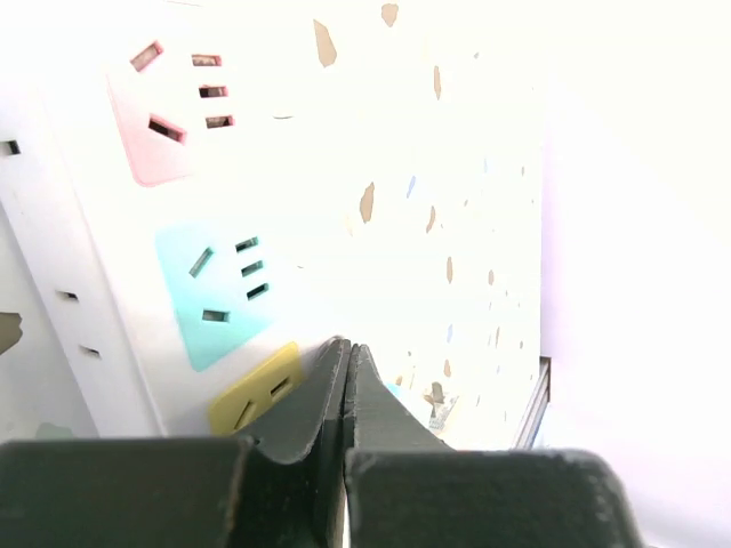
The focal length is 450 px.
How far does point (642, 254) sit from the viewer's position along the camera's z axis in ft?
1.770

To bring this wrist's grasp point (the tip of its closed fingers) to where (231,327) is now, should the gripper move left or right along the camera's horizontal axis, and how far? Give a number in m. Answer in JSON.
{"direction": "left", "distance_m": 0.027}

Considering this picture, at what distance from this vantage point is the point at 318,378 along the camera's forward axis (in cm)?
10.8

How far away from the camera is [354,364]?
0.393ft

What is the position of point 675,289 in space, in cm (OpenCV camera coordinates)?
(36.8, 1.4, 53.6)

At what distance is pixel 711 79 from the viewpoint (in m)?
0.448

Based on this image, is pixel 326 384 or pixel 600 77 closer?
pixel 326 384

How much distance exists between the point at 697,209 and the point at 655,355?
198 millimetres

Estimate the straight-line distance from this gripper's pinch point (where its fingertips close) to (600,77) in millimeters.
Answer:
500

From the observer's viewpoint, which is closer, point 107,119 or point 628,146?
point 107,119

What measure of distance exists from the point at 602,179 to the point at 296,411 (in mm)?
548

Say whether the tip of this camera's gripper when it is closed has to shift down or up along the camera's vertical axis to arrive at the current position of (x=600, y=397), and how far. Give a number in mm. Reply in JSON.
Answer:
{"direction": "down", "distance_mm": 150}

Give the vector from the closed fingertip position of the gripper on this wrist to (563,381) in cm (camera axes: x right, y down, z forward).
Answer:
(29.2, 13.1, 51.2)

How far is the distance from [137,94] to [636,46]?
21.37 inches

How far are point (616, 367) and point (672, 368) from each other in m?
0.065

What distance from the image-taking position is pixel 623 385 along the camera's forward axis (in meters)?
0.617

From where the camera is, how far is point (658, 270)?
53.8cm

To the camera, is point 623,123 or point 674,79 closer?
point 674,79

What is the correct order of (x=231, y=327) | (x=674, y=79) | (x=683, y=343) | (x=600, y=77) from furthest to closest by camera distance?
(x=683, y=343), (x=600, y=77), (x=674, y=79), (x=231, y=327)

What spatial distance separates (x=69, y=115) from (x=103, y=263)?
0.028 metres

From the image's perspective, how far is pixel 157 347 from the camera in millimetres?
97

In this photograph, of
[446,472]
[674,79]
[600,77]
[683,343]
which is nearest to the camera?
[446,472]

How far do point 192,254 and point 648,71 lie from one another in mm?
544

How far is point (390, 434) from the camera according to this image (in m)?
0.076

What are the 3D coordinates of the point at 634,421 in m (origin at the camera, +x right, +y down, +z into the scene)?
(0.373, 0.206, 0.629)

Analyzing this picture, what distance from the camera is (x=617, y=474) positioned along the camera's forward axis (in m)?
0.673

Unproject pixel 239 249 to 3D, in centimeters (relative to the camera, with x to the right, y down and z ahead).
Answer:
(-3.4, -0.7, 11.4)
